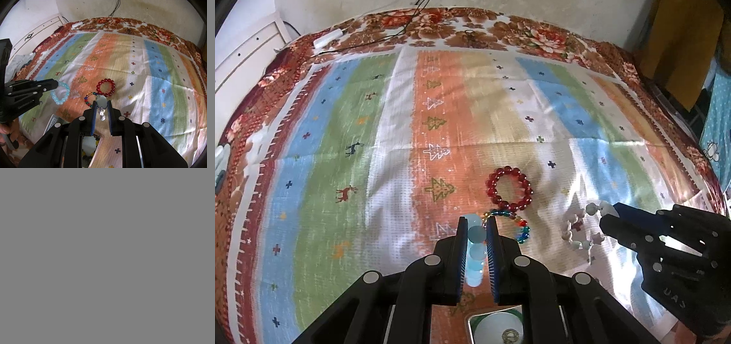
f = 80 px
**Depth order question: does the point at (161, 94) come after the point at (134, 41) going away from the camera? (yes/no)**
no

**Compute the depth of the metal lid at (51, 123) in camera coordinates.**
6.5 in

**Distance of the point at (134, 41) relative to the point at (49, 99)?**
23.9 in

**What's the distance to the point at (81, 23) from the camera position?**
29.4 in

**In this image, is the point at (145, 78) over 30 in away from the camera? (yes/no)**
no

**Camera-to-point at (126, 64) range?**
13.3 in

